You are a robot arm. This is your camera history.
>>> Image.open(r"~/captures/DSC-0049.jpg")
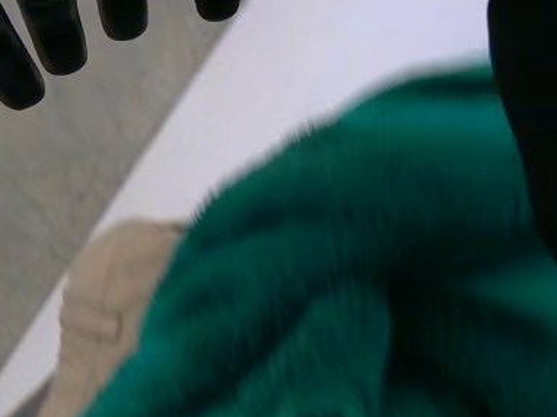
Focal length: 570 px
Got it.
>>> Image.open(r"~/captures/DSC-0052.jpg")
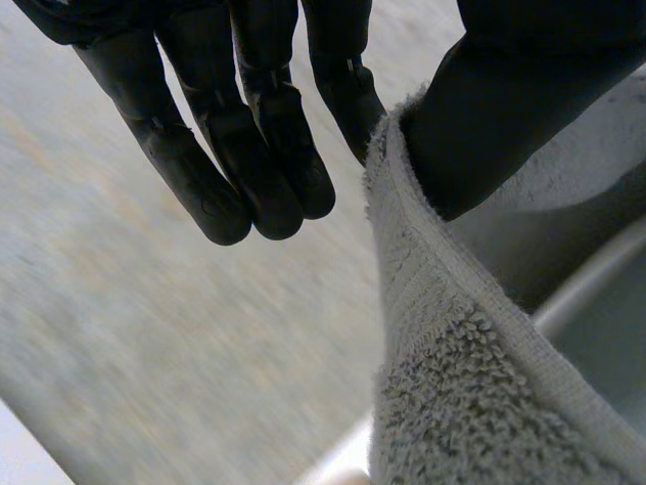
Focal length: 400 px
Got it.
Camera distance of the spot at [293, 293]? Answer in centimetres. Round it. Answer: 57
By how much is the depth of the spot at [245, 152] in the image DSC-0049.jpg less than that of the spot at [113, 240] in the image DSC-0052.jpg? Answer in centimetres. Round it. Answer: 8
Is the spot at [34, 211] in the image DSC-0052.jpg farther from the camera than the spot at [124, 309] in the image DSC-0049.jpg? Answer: Yes
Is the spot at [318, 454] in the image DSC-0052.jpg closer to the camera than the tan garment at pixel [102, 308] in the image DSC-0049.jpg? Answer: No
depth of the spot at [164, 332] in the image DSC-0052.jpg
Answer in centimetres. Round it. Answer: 54
